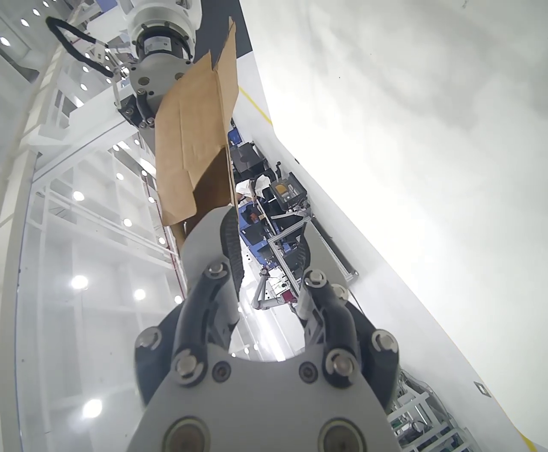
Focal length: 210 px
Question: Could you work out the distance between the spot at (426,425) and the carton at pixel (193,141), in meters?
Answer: About 4.071 meters

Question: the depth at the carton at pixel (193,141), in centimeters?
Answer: About 15.9 centimeters

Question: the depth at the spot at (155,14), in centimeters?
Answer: About 20.4 centimeters

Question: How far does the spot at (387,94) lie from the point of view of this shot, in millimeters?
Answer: About 245 millimeters

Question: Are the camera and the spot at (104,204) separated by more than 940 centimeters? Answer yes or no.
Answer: No

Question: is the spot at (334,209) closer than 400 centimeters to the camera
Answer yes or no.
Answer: Yes

